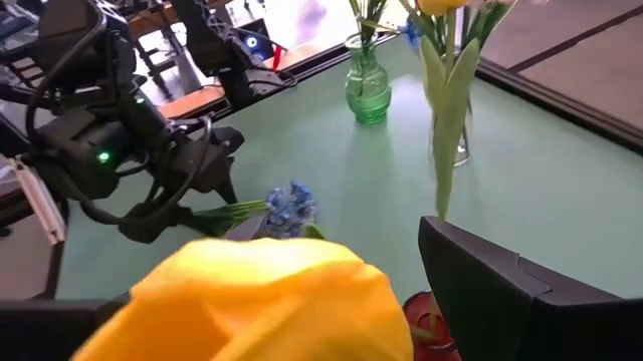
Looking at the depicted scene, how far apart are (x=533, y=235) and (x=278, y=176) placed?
0.34 m

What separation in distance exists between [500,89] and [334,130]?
281 mm

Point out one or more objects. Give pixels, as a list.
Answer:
- yellow bud [262, 292]

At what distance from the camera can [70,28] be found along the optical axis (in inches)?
11.48

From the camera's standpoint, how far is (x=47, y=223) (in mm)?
518

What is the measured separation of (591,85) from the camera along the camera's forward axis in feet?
5.71

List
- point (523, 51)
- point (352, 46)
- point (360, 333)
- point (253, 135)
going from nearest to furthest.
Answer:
1. point (360, 333)
2. point (352, 46)
3. point (253, 135)
4. point (523, 51)

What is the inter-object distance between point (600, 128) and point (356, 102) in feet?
1.08

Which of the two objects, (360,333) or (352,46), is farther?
(352,46)

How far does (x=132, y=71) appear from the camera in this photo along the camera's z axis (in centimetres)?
31.5

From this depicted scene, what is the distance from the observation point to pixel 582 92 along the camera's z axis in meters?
1.72

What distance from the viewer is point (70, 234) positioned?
1.694ft

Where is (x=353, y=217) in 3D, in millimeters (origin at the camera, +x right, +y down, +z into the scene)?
(42, 50, 424)

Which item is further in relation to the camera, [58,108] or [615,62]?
[615,62]

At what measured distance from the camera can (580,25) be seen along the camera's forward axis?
215.2cm

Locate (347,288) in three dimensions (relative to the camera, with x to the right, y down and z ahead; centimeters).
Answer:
(0.5, 2.3, 6.8)

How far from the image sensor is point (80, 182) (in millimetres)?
287

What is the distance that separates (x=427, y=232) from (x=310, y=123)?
49.3 cm
